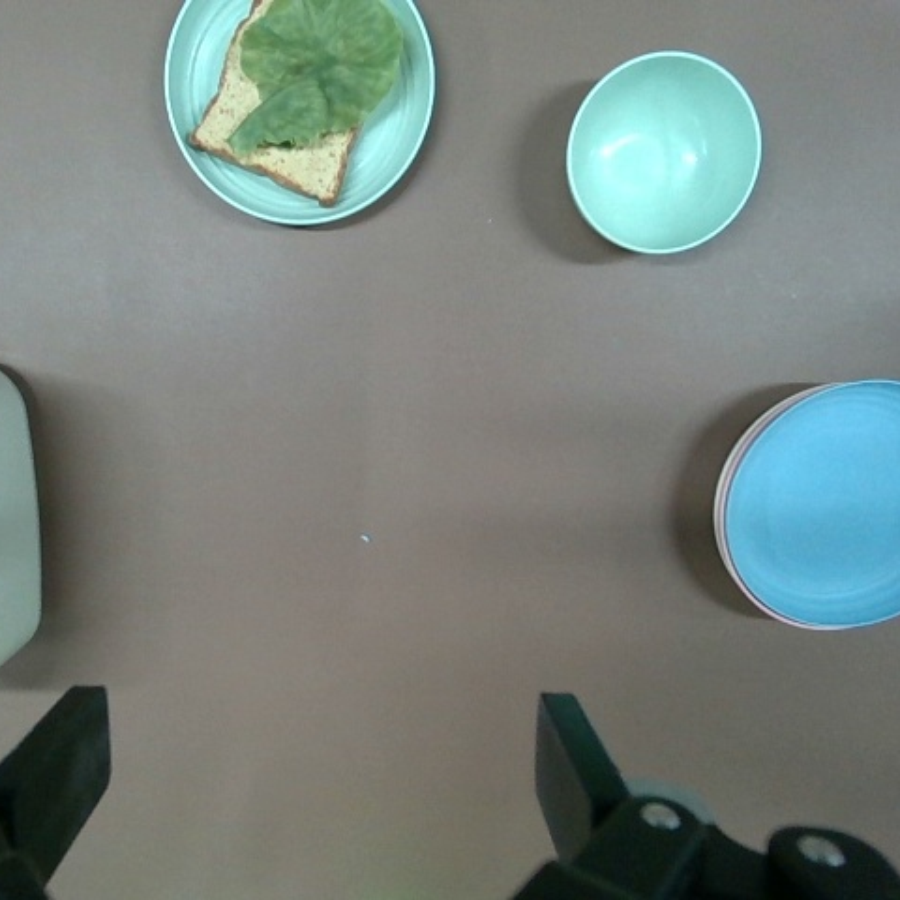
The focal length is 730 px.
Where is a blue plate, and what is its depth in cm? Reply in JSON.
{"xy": [840, 492], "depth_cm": 57.9}
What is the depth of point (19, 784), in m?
0.115
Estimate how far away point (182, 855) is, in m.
0.658
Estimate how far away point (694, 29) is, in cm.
53.9
